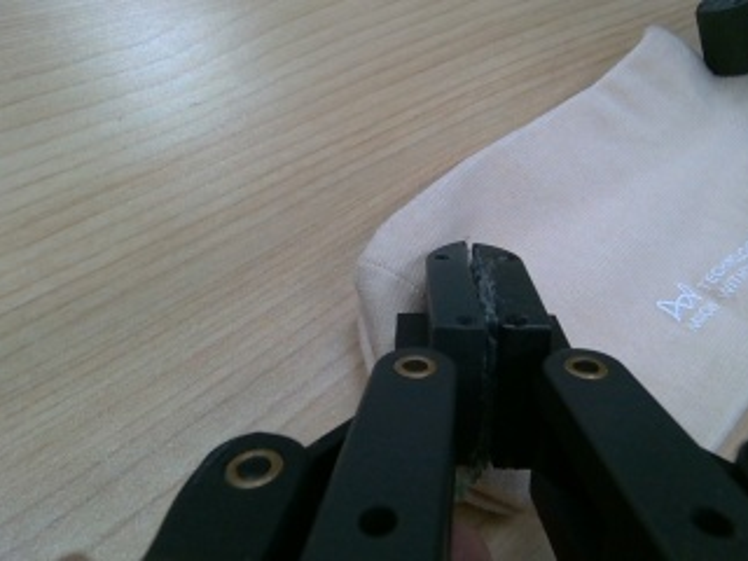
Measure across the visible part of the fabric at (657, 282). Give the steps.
True size ≈ 8.7 cm
Opposite edges: (541, 118), (745, 406)
Size in pixels = √((745 − 541)² + (406 − 118)²) = 353 px
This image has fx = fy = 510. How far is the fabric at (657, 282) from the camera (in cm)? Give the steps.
Depth = focal length × true size / size in pixels = 510 × 8.7 / 353 = 12.6 cm
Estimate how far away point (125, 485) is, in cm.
9.0
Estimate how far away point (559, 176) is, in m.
0.130
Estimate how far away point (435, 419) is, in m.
0.061
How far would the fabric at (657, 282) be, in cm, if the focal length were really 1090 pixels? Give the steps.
Depth = focal length × true size / size in pixels = 1090 × 8.7 / 353 = 26.9 cm
